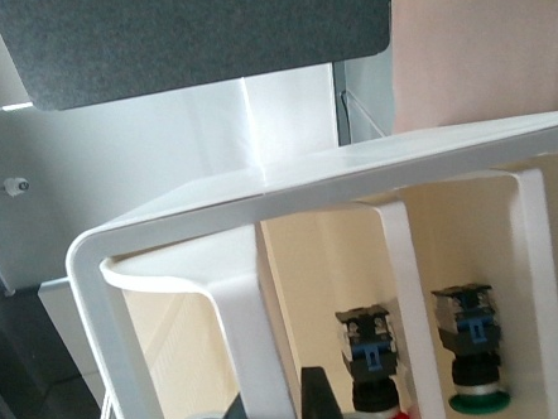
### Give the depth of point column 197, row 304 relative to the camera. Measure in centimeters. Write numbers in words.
thirty-one centimetres

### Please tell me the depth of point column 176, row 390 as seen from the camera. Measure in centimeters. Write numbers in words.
twenty-six centimetres

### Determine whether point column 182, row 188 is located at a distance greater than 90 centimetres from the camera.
no

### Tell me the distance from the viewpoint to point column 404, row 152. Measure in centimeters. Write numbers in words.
twenty-four centimetres

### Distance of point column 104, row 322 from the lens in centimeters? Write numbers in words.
twenty-one centimetres

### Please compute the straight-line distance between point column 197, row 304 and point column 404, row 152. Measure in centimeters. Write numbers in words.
sixteen centimetres

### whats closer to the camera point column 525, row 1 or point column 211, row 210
point column 211, row 210

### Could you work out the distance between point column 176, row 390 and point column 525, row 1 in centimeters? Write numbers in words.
thirty-five centimetres

